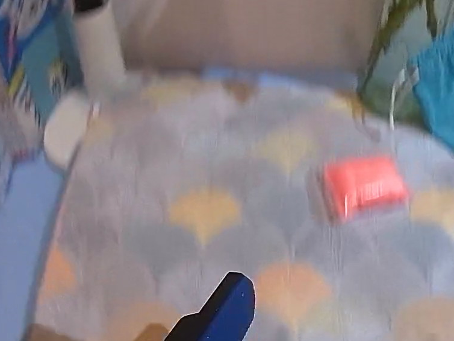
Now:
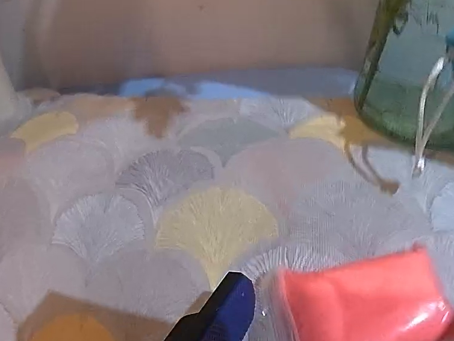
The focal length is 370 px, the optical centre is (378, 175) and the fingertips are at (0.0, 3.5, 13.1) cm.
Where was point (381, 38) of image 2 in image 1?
[374, 58]
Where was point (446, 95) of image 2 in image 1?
[405, 92]
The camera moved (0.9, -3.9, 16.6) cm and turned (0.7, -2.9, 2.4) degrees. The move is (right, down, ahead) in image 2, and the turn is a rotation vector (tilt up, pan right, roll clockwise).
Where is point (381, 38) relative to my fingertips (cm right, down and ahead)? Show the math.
In image 1: (374, 58)
Lens distortion: too large to triangulate
Estimated depth ≈ 20.0 cm
Right of the camera ≈ 0.2 cm
Down from the camera ≈ -7.8 cm
From the fingertips = (right, down, depth) − fingertips = (0.2, -7.8, 20.0) − (0.0, 3.5, 13.1) = (0.2, -11.3, 6.9) cm
Would closing now pinch that exact spot? no
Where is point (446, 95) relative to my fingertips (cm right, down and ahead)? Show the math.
In image 1: (405, 92)
Lens distortion: small
With the camera's turn undone = (405, 92) rotated by (-0.7, 2.9, -2.4) degrees = (420, 95)
Shift in x = 420 − 446 = -26 px
Pixels from centre = 420 − 378 = 42 px
Depth = (focal length × move right − pixels from centre × move ahead) / shift = (370 × 0.9 − 42 × 16.6) / (-26) = (333 − 697.2) / (-26) = -364.2 / (-26) = 14.0 cm
Right of the camera = (x − centre x) × depth / focal length = (446 − 378) × 14.0 / 370 = 2.6 cm
Down from the camera = (y − centre y) × depth / focal length = (95 − 175) × 14.0 / 370 = -3.0 cm
From the fingertips = (right, down, depth) − fingertips = (2.6, -3.0, 14.0) − (0.0, 3.5, 13.1) = (2.6, -6.5, 0.9) cm
Would closing now pinch that exact spot? no
